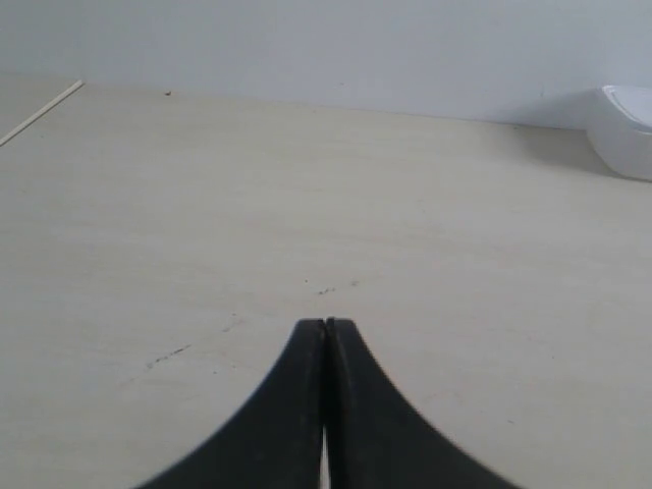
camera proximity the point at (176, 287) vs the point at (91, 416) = The point at (91, 416)
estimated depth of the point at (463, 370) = 0.327 m
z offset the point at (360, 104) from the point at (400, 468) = 0.603 m
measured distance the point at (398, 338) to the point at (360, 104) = 0.398 m
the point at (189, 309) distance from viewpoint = 0.356 m
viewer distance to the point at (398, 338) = 0.346 m
